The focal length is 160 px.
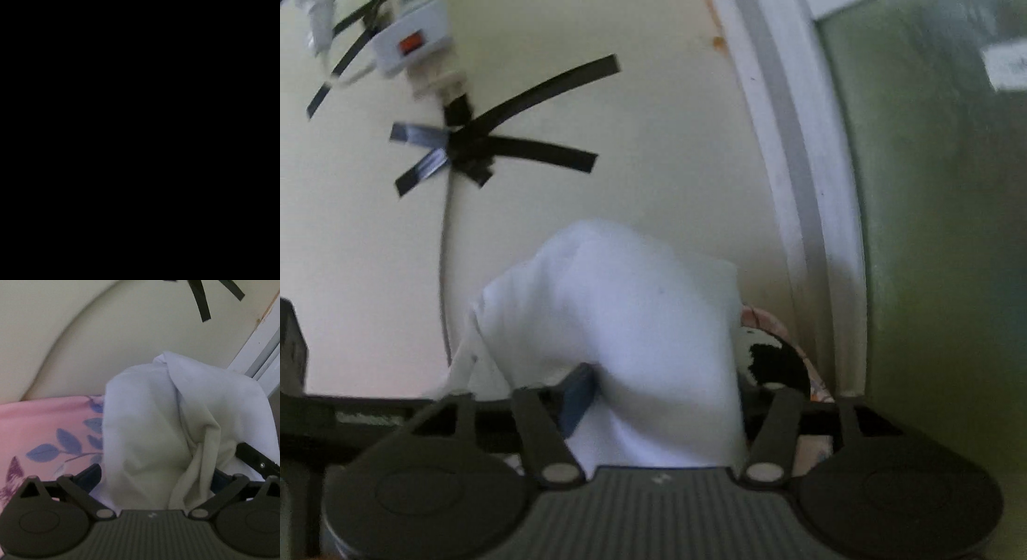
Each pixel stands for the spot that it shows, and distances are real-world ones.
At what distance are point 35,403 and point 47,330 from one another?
0.096 meters

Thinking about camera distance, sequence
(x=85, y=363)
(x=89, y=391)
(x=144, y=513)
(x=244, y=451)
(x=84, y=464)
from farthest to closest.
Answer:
1. (x=89, y=391)
2. (x=85, y=363)
3. (x=84, y=464)
4. (x=244, y=451)
5. (x=144, y=513)

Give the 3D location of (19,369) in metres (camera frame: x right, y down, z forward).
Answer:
(-0.149, -0.064, 0.151)

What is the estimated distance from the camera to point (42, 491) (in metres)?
0.068

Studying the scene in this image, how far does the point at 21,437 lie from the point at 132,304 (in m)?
0.204

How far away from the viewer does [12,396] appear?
169mm

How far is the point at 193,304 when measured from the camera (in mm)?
178

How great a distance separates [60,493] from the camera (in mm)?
80

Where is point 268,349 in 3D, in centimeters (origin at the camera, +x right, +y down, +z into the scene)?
(26.3, -15.4, 23.2)

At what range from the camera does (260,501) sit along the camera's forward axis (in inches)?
2.08

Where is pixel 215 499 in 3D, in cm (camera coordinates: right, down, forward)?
(3.6, 3.8, 6.5)

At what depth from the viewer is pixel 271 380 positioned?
0.238 meters

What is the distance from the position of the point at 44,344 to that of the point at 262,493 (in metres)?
0.231

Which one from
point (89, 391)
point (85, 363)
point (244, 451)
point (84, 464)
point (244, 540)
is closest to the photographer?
point (244, 540)

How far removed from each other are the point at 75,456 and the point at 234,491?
6.30 inches

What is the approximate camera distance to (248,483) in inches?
2.93

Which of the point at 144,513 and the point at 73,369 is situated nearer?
the point at 144,513

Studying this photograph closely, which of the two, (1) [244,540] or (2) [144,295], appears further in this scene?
(2) [144,295]

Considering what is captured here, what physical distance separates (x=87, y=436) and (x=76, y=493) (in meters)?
0.126

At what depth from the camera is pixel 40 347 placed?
0.482ft

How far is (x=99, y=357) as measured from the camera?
0.652 feet

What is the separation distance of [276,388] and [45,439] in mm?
400

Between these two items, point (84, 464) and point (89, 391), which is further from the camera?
point (89, 391)
